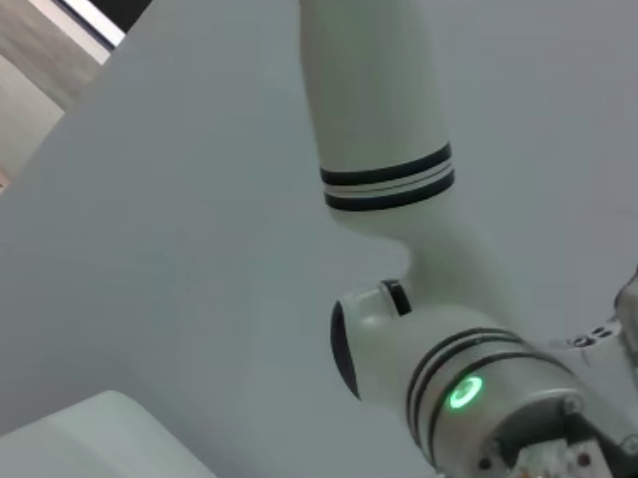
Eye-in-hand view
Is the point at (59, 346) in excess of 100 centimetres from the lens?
No.
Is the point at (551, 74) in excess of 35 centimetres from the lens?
Yes.
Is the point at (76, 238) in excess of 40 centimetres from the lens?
Yes.
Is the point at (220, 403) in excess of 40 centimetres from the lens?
Yes.
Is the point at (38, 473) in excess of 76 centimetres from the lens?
No.
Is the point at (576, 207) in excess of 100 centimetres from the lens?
No.
